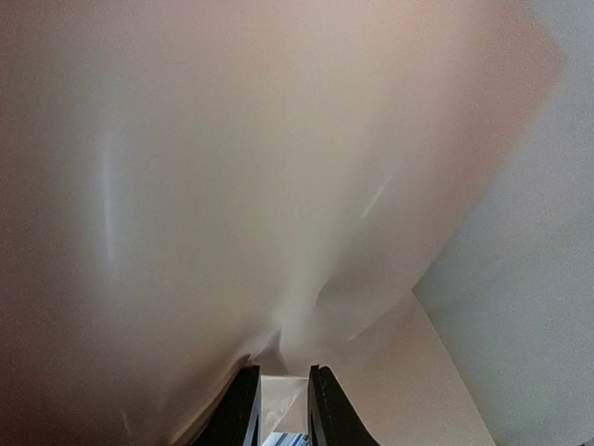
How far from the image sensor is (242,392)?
0.074 meters
